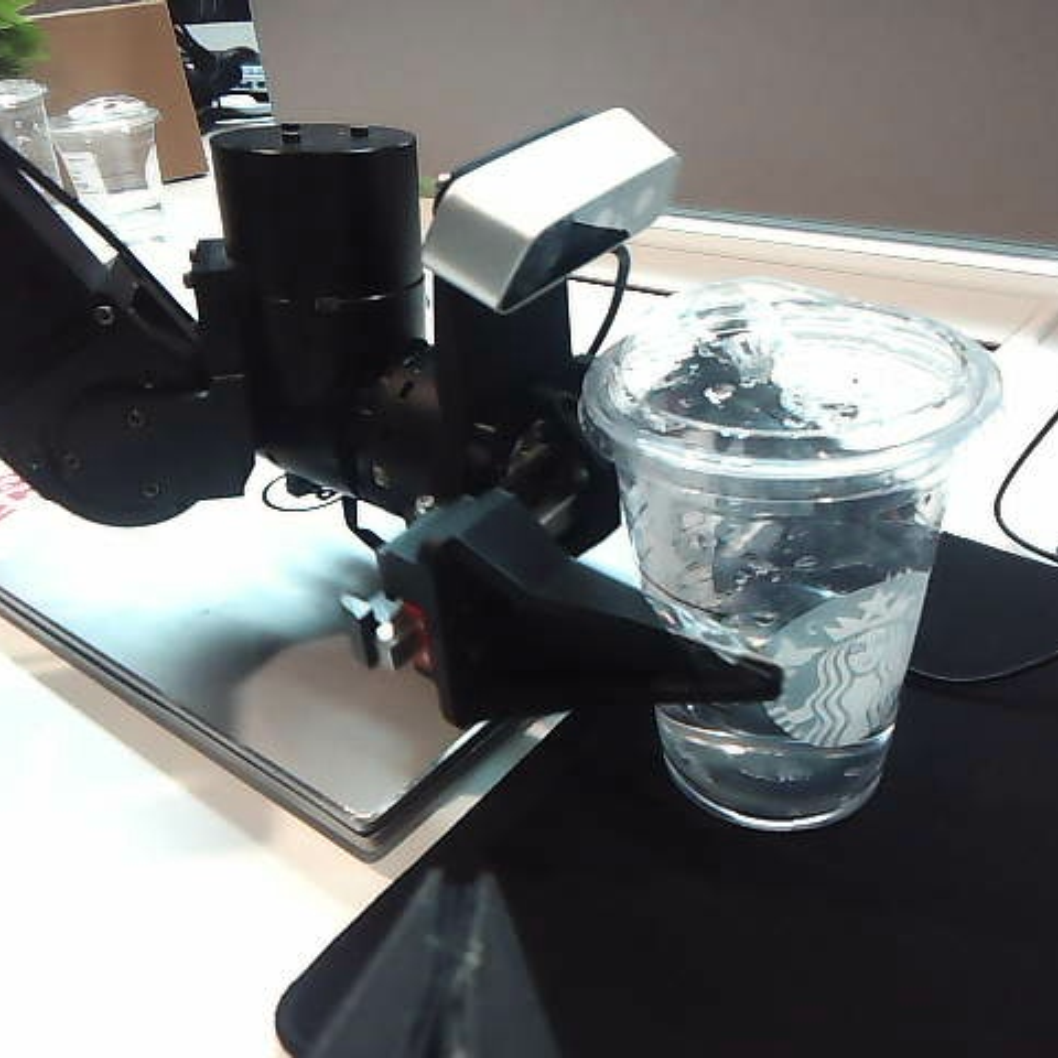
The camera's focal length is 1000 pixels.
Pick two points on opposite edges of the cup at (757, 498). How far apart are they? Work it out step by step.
True size ≈ 13.2 cm
Edge pixels: (671, 771), (822, 294)
Apparent size = sqrt((822 - 671)^2 + (771 - 294)^2) = 500 px
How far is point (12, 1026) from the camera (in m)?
0.24
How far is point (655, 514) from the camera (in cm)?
22.1
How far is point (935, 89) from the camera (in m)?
0.62
